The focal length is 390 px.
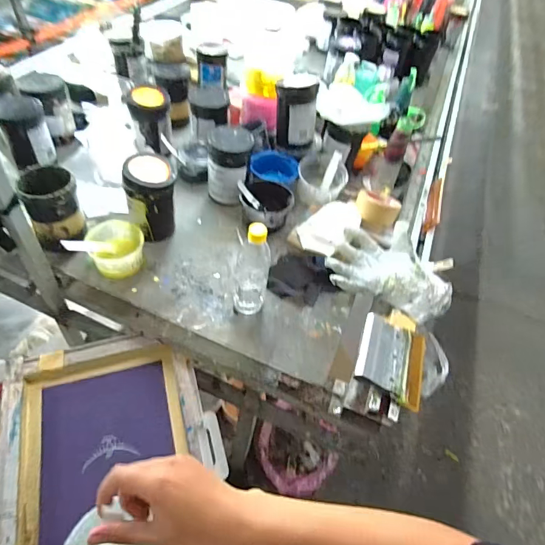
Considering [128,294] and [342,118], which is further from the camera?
[342,118]

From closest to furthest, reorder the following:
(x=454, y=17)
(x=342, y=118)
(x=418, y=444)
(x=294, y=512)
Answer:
(x=294, y=512), (x=342, y=118), (x=418, y=444), (x=454, y=17)

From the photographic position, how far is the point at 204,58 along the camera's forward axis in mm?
1308

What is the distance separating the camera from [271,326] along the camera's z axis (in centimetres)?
79.8

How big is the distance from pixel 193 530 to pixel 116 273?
56.6cm

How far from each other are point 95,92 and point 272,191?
2.206 feet

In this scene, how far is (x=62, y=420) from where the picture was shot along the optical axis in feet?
2.599

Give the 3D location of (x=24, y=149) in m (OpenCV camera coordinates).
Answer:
(-0.626, -0.312, 0.952)

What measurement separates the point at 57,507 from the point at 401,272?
81.8 centimetres

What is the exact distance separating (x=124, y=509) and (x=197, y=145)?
91.0cm

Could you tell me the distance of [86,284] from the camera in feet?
2.756

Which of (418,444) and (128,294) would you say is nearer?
(128,294)

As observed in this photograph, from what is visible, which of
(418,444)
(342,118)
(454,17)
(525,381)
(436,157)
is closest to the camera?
(342,118)

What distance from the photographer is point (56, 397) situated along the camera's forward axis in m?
0.810

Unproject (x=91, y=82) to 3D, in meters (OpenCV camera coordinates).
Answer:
(-0.591, -0.621, 1.239)

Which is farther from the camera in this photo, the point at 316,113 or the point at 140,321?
the point at 316,113

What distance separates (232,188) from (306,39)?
129.5 centimetres

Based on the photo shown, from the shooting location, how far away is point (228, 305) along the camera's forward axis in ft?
2.698

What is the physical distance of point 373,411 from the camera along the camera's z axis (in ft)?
2.253

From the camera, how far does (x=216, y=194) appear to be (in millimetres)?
1016

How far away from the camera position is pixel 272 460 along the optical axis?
125.6cm

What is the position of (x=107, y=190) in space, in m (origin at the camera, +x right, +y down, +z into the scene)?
(-0.430, -0.214, 0.994)

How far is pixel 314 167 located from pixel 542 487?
149.9 centimetres
